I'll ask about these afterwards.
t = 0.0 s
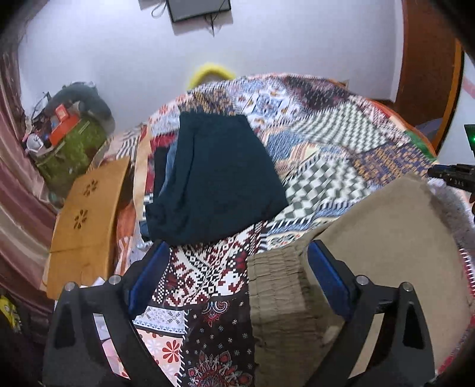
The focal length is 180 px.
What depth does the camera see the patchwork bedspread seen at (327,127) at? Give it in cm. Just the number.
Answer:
43.7
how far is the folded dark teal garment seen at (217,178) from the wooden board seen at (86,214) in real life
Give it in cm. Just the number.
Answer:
45.4
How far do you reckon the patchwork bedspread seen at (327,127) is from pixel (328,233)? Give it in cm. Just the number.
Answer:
37.2
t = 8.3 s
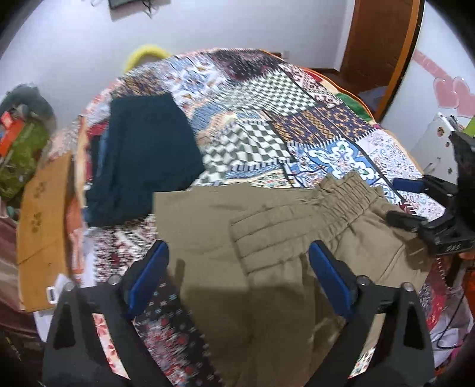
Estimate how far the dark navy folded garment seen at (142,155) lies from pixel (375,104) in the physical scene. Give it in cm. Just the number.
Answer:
178.4
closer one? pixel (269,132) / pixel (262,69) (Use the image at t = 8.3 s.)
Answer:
pixel (269,132)
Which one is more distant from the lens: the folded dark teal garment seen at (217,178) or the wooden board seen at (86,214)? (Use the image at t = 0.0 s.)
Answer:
wooden board
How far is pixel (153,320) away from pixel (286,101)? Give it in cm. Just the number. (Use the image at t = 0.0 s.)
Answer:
65.6
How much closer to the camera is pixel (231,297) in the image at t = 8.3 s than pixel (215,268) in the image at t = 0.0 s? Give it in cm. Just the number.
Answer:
14.0
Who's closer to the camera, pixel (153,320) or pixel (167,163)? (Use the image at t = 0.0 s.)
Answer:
pixel (153,320)
